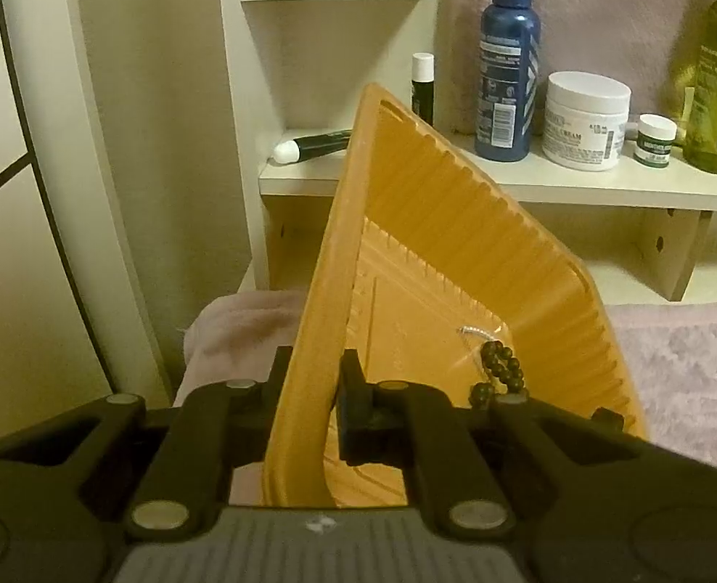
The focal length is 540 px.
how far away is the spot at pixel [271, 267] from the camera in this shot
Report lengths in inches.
approx. 15.3 inches
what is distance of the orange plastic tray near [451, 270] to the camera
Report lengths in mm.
approx. 339 millimeters
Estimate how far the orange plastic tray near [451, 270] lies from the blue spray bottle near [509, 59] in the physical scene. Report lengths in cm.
approx. 14.1 centimeters
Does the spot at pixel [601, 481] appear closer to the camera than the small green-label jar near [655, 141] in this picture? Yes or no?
yes
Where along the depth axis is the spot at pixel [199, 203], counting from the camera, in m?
approx. 0.468 meters
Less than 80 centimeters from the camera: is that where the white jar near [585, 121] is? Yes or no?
yes
